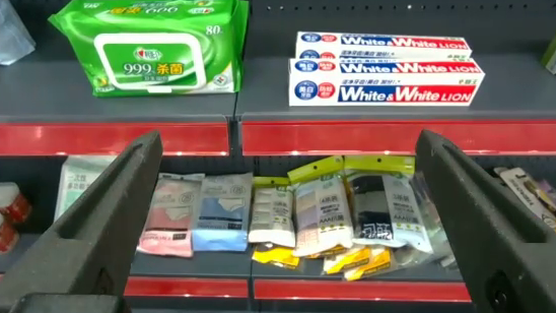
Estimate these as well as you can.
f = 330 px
distance from camera to pixel (400,54): 0.397 m
pixel (231,311) camera range: 0.753 m
pixel (307,121) or pixel (473,11) in front: Pixel (307,121)
sensor-to-pixel (16,45) distance: 0.473 m
